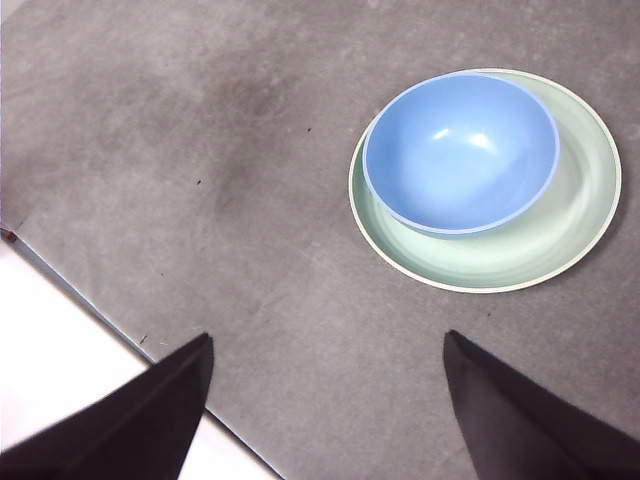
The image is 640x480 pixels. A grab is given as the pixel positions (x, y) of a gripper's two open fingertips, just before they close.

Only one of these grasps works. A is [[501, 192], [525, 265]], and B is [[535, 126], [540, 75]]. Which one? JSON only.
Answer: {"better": "A", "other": "finger_hits_object"}

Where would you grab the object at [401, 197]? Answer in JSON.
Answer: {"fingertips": [[488, 142], [579, 131]]}

